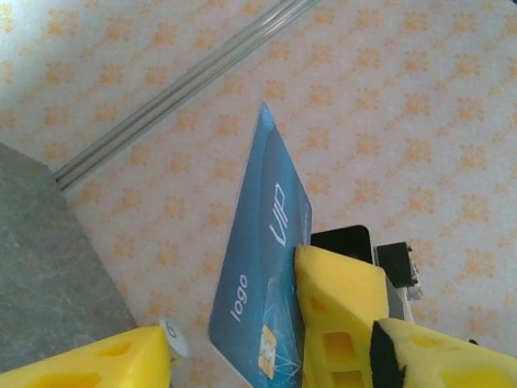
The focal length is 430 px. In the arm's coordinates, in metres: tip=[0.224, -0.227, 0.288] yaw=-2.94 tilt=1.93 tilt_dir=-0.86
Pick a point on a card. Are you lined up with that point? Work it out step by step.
Card: pixel (258, 270)
Where the gripper would land, going straight down: (254, 360)
Gap right in the image ≈ -0.014 m
Gap up in the image ≈ 0.012 m
Image right, in the arm's axes = (cos(yaw), sin(yaw)) = (cos(-2.94), sin(-2.94)) = (-0.980, -0.200)
Image up, in the arm's axes = (-sin(yaw), cos(yaw)) = (0.200, -0.980)
Move = gap right × image right + gap up × image up = -0.014 × (-0.980, -0.200) + 0.012 × (0.200, -0.980) = (0.016, -0.009) m
Target = tip + move = (0.224, -0.227) + (0.016, -0.009) = (0.240, -0.236) m
Distance to move = √(0.016² + (-0.009)²) = 0.018 m
Lined up (within 0.02 m)? 0.018 < 0.02, so yes
